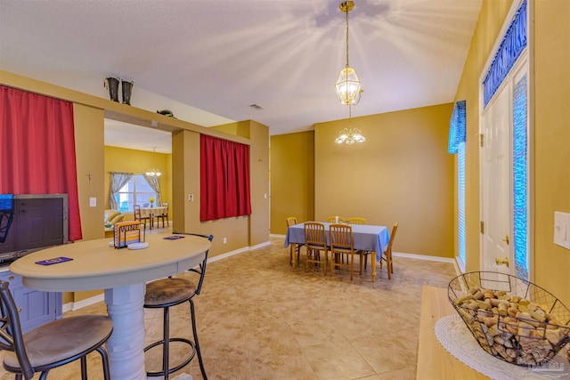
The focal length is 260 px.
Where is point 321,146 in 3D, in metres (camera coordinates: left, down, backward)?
(-0.88, -1.04, -6.14)

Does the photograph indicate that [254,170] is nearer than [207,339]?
No

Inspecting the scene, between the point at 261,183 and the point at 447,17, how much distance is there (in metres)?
4.64

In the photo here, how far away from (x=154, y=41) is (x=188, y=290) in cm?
256

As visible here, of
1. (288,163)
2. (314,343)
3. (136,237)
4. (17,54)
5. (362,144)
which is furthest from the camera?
(288,163)

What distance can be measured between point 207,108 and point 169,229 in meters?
5.58

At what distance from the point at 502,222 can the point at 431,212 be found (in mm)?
3515

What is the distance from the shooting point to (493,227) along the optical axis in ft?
6.35

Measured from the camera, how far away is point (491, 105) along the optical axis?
6.55ft

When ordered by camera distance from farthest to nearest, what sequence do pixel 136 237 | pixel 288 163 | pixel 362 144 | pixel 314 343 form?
pixel 288 163, pixel 362 144, pixel 314 343, pixel 136 237

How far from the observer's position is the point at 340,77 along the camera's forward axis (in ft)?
8.00

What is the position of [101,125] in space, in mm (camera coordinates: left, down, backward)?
(2328, -823, -3266)

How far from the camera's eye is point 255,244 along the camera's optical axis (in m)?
6.05

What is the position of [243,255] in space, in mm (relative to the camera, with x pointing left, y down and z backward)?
(864, 1374, -5379)

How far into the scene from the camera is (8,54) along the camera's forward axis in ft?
9.61

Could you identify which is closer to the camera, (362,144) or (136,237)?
(136,237)

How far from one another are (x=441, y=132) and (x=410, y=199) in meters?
1.40

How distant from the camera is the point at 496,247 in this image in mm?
1865

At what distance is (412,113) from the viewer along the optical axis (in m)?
5.09

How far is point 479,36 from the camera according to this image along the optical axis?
239cm

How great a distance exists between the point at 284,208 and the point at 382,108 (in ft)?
11.7

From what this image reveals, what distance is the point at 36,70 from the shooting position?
11.0 feet

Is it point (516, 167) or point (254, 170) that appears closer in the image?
point (516, 167)
